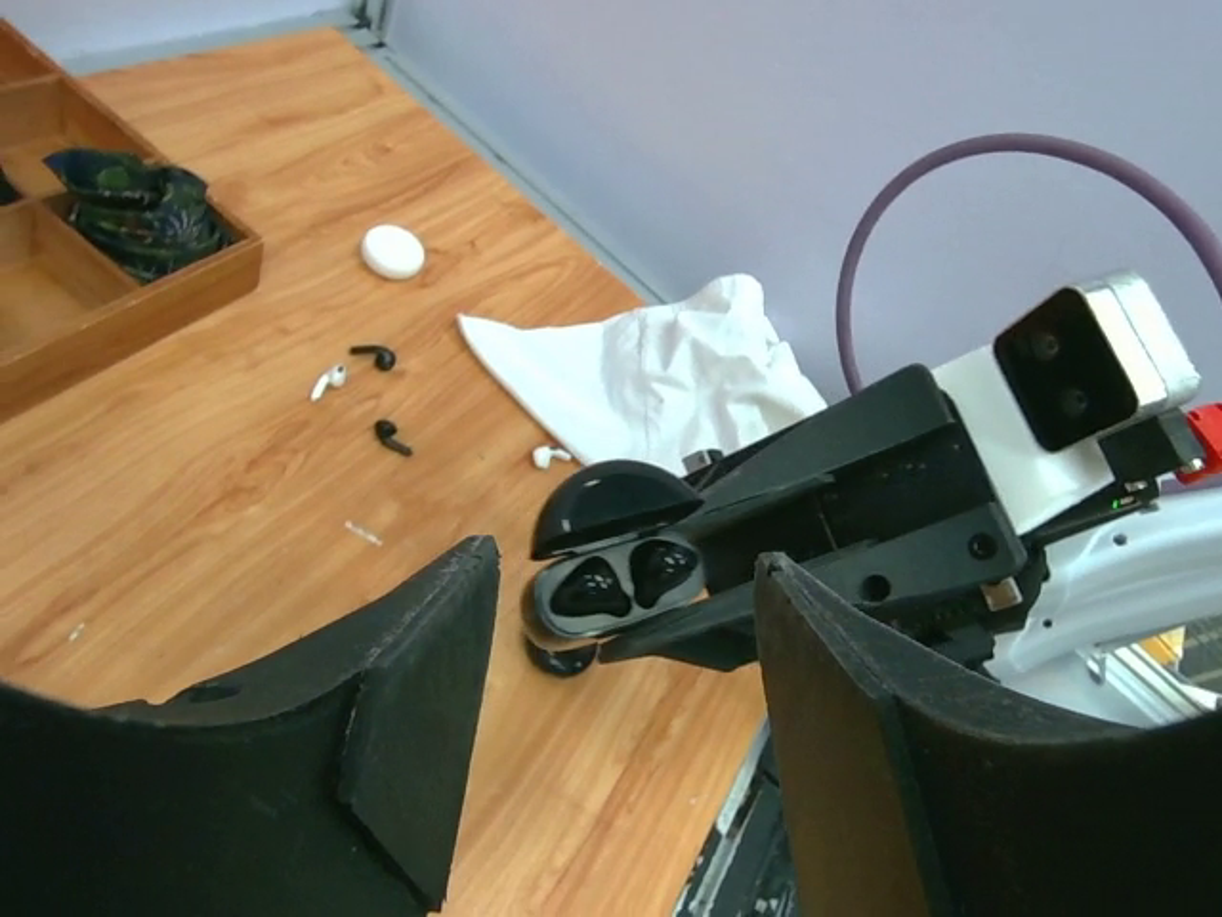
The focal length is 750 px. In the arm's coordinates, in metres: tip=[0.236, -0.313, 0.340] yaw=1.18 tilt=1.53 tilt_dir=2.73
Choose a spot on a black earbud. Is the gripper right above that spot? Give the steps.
Black earbud: pixel (384, 358)
Spot straight below the gripper: (555, 626)
Gap right in the image ≈ -0.055 m
Gap up in the image ≈ 0.316 m
Image right, in the arm's axes = (cos(yaw), sin(yaw)) = (cos(1.18), sin(1.18)) = (0.381, 0.925)
Image up, in the arm's axes = (-sin(yaw), cos(yaw)) = (-0.925, 0.381)
Move = gap right × image right + gap up × image up = -0.055 × (0.381, 0.925) + 0.316 × (-0.925, 0.381) = (-0.313, 0.070) m
Goal = tip + move = (0.236, -0.313) + (-0.313, 0.070) = (-0.077, -0.243) m
Length of the move = √((-0.313)² + 0.070²) = 0.321 m
Lined up (within 0.02 m)? 0.321 ≥ 0.02, so no
